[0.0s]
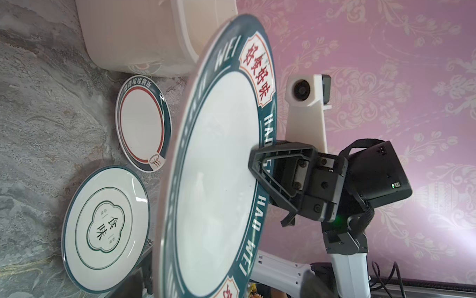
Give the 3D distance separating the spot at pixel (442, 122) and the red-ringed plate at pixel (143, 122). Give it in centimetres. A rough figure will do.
76
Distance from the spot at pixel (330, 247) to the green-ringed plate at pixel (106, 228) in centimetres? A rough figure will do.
34
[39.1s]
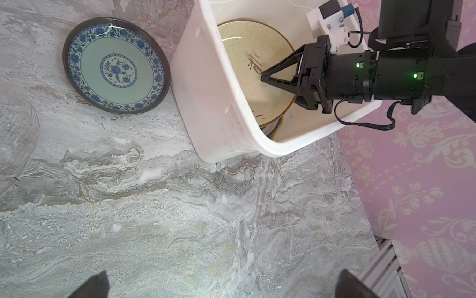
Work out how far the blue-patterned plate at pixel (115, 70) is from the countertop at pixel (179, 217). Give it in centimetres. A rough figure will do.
24
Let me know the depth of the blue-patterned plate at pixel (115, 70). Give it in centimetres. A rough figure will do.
36
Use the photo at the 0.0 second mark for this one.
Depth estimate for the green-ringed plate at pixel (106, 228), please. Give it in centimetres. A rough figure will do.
37
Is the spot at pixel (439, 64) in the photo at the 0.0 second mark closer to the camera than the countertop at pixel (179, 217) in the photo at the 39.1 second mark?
Nope
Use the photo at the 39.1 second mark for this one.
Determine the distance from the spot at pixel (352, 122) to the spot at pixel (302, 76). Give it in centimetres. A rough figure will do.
11
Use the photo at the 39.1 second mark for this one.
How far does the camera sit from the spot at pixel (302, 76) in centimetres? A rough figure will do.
33
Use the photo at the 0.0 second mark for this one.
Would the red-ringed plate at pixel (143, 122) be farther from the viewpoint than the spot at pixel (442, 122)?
Nope
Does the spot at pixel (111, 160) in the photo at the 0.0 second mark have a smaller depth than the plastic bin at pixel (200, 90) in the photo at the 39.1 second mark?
Nope
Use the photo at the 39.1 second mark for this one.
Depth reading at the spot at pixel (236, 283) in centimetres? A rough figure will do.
39
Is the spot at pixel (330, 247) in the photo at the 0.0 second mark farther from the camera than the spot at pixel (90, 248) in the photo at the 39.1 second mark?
Yep
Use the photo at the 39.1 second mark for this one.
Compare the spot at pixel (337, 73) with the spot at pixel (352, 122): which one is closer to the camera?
spot at pixel (337, 73)
